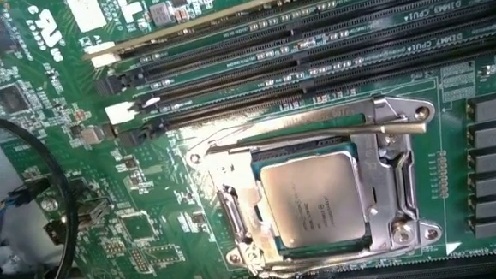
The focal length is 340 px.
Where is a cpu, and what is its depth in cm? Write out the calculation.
Position in the image: (312, 203)
Edges: (270, 209), (359, 192)
Size in the image = sqrt((359 - 270)**2 + (209 - 192)**2) = 91 px
Real size ~ 3.8 cm
Distance = focal length * real size / size in the image = 340 * 3.8 / 91 = 14.2 cm
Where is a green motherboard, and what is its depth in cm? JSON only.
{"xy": [153, 226], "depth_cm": 17.2}
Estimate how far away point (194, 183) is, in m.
0.156
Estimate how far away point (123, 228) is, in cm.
17.5
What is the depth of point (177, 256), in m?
0.179
